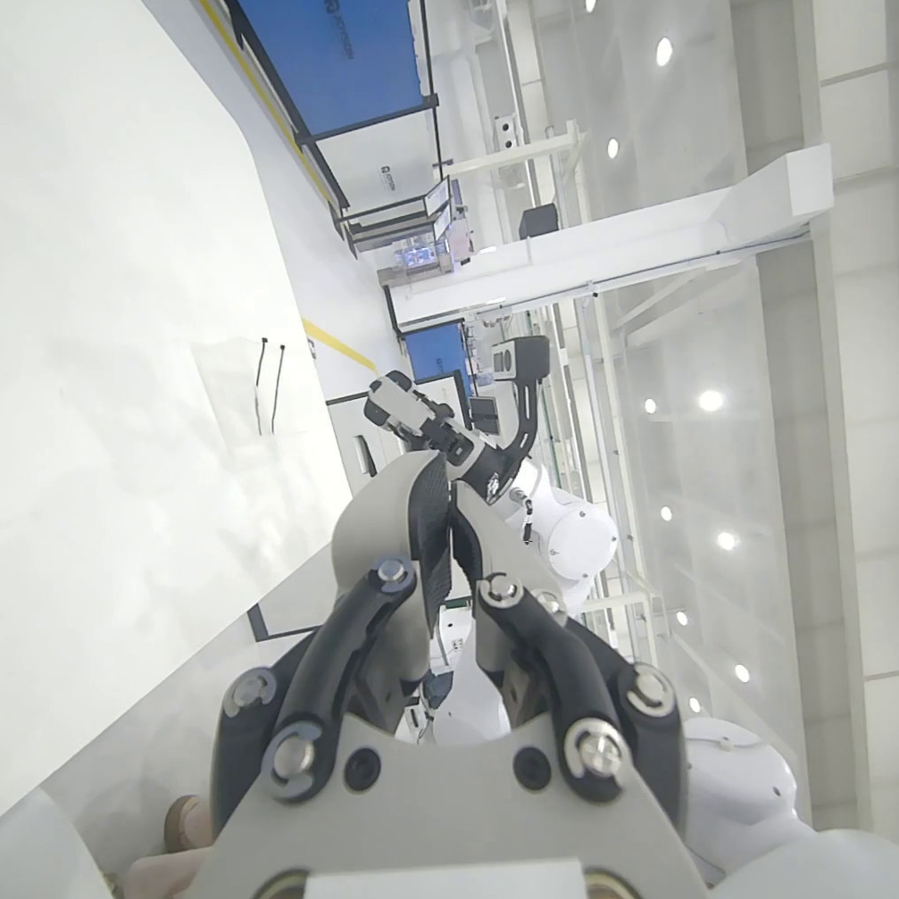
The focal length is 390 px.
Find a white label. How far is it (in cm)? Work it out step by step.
Pixel: (520, 893)
Opposite edges: (305, 893), (585, 893)
Span in pixels = 585 − 305 = 280 px
Physical span ≈ 3.4 cm
Distance from the camera = focal length × physical span ÷ span in pixels = 390 × 3.4 ÷ 280 = 4.7 cm
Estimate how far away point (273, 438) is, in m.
0.44
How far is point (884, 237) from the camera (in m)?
2.40
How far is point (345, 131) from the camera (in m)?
2.23
